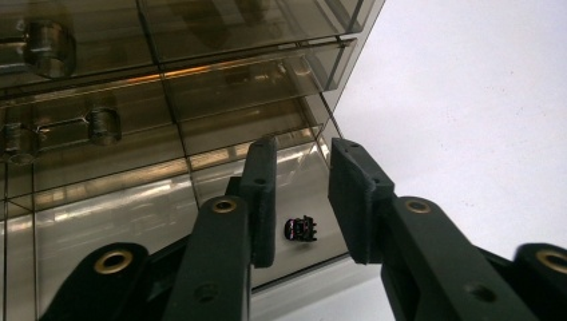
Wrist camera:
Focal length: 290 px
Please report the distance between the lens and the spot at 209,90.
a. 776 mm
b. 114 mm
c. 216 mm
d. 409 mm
b
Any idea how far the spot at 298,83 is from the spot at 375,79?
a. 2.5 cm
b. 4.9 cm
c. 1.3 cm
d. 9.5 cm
d
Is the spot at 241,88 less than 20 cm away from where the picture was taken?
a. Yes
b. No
a
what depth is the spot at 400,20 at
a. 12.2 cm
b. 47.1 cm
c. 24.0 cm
c
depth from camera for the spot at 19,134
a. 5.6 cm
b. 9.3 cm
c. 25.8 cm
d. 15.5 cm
b
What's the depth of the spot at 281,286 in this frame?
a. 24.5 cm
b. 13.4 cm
b
